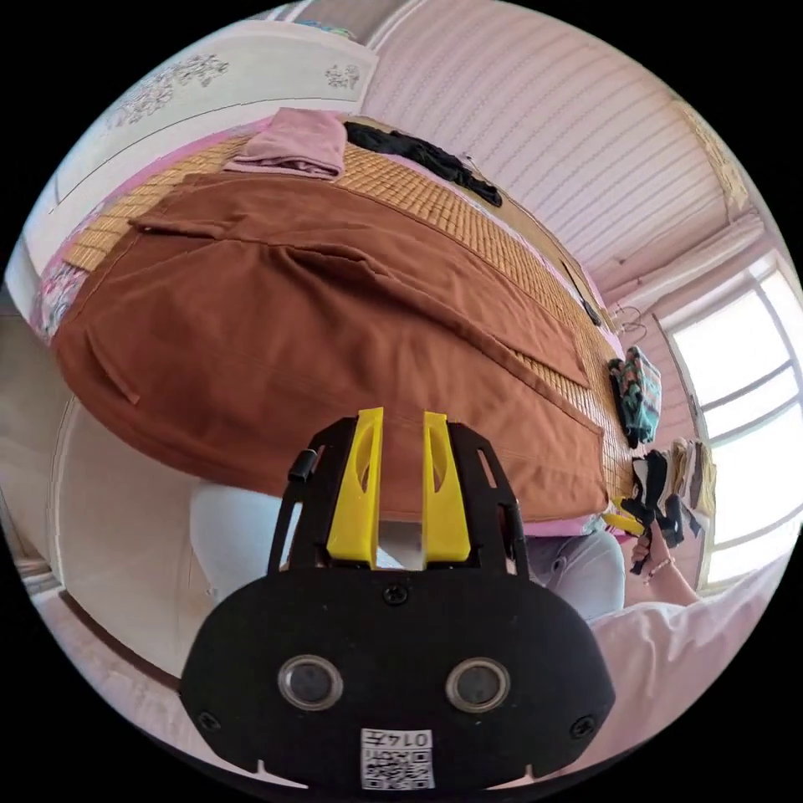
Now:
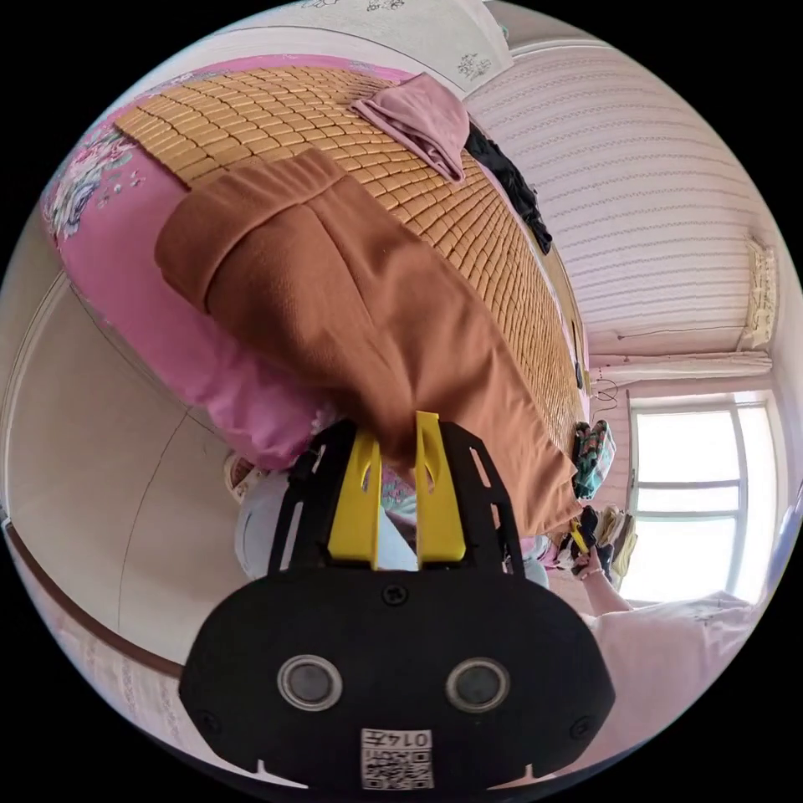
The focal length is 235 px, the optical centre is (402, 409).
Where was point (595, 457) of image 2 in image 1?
[638, 390]
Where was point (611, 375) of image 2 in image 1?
[630, 304]
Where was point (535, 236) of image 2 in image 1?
[477, 193]
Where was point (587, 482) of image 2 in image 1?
[640, 422]
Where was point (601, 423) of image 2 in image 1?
[632, 350]
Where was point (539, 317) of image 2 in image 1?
[502, 261]
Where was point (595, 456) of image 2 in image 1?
[637, 389]
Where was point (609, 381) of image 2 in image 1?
[632, 311]
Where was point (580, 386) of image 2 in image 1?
[597, 324]
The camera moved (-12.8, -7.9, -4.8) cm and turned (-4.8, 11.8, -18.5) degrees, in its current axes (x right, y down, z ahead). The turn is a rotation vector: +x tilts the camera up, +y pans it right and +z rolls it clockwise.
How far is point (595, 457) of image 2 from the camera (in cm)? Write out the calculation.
Same point in image 1: (638, 390)
Lens distortion: too large to triangulate
Estimated depth ≈ 77.1 cm
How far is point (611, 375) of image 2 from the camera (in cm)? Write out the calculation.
Same point in image 1: (630, 304)
Lens distortion: too large to triangulate
Estimated depth ≈ 169.2 cm
